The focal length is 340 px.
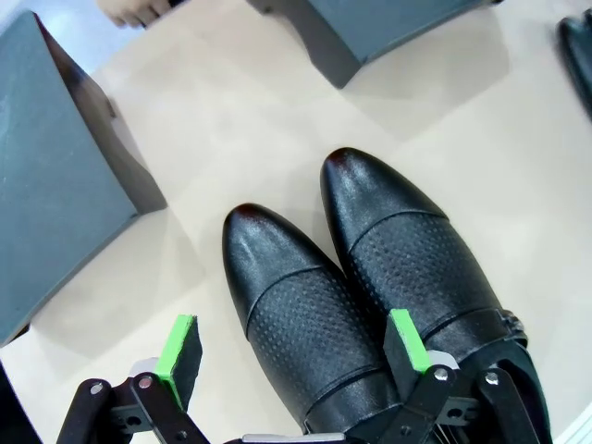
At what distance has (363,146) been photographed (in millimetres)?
261

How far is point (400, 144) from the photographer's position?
258 mm

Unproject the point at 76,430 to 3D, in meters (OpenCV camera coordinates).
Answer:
(-0.068, 0.063, 0.074)

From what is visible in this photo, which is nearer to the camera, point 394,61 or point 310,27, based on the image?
point 310,27

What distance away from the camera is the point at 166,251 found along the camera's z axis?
0.869ft

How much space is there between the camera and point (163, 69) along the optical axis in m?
0.29

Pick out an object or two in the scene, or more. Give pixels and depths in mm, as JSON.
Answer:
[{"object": "dark grey block", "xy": [55, 185], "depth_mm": 200}]

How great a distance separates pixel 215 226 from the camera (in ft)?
0.86

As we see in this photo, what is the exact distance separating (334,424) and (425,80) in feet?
0.90

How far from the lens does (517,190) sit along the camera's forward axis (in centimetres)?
24.3

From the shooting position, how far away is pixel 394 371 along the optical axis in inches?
5.08

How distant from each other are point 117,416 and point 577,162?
0.39 meters

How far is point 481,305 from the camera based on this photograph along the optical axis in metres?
0.17

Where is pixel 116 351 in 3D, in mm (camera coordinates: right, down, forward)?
(-161, 111, 257)

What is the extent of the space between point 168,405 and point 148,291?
0.19 m

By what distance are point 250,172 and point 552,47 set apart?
360mm

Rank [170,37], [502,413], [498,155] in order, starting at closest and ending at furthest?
1. [502,413]
2. [498,155]
3. [170,37]

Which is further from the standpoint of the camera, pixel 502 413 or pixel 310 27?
pixel 310 27
